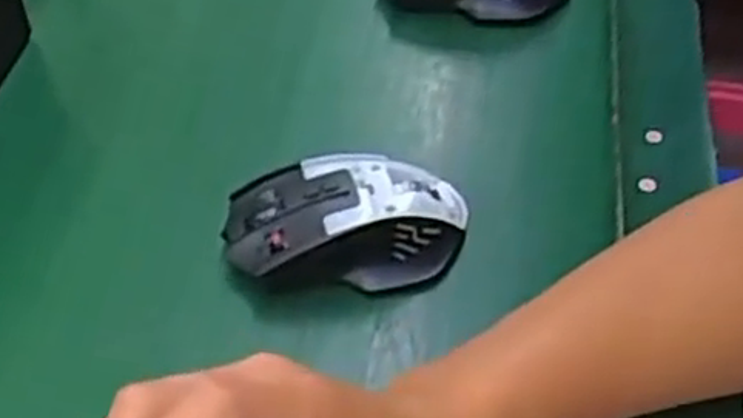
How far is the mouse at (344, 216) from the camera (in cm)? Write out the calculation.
Endpoints: (225, 217), (468, 228)
Actual size ≈ 11.7 cm
Size in pixels = sqrt((468 - 225)^2 + (228 - 217)^2) = 243 px
Focal length ≈ 1040 px
Distance from the camera = focal length * actual size / size in pixels = 1040 * 11.7 / 243 = 50.1 cm
